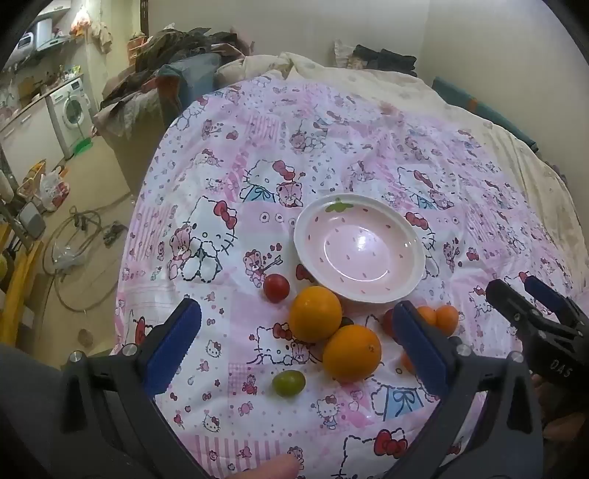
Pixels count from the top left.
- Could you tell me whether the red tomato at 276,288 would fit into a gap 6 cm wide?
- Yep
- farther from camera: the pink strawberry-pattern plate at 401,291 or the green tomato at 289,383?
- Probably the pink strawberry-pattern plate.
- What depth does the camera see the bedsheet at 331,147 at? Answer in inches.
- I'd say 19.1 in.
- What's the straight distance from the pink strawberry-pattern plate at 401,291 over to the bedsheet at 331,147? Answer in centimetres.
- Estimated: 35.6 cm.
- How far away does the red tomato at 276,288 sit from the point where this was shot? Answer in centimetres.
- Roughly 25.6 cm from the viewpoint.
